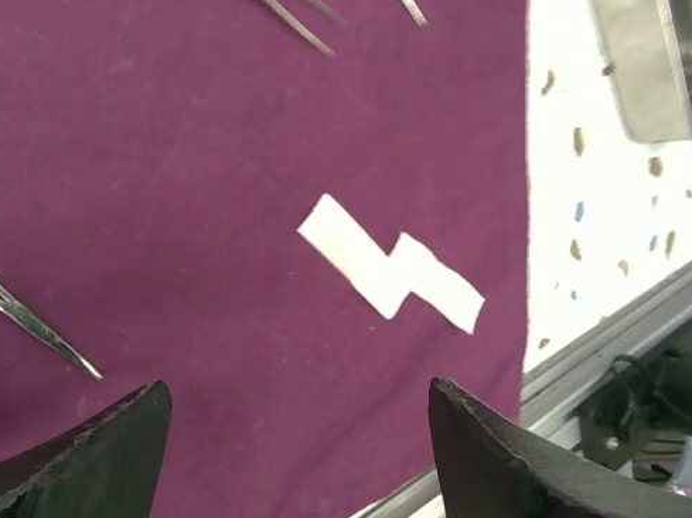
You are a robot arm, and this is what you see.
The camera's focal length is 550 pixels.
When you look at this photo, can you tell me which of the two, the point at column 544, row 273 or the point at column 421, row 443, is positioned farther away from the camera that took it? Answer in a sentence.
Between the point at column 544, row 273 and the point at column 421, row 443, the object deeper in the scene is the point at column 544, row 273.
the point at column 590, row 109 further from lens than the point at column 106, row 38
yes
Which is further into the scene, the point at column 67, row 57 or the point at column 421, row 78? Answer in a sentence.
In terms of distance to the camera, between the point at column 67, row 57 and the point at column 421, row 78 the larger belongs to the point at column 421, row 78.
